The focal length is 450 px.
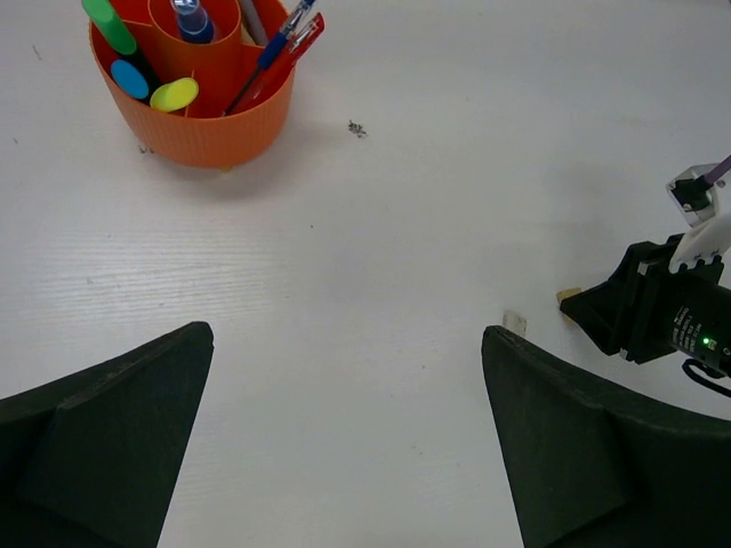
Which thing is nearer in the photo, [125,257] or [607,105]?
[125,257]

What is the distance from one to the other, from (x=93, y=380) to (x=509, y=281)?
0.409 metres

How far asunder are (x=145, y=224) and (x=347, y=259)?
0.581 feet

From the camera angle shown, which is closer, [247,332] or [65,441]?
[65,441]

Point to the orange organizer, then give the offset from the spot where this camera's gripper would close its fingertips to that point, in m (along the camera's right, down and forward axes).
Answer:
[200, 131], offset (-0.112, -0.126, 0.176)

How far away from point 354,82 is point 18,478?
18.42 inches

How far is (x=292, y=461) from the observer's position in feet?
1.165

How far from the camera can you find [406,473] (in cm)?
37.3

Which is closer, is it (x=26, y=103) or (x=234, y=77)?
(x=234, y=77)

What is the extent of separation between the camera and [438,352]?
0.408m

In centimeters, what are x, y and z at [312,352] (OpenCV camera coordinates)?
(-4.1, 6.1, 38.2)

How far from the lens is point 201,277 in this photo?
14.85 inches

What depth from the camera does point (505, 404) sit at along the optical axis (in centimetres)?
12.5

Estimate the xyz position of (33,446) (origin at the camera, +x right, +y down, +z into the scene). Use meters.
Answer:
(-0.052, 0.026, 0.070)

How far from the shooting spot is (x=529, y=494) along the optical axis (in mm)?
107

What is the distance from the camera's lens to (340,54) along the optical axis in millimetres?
473

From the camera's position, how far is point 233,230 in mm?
395

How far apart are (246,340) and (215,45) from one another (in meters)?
0.223
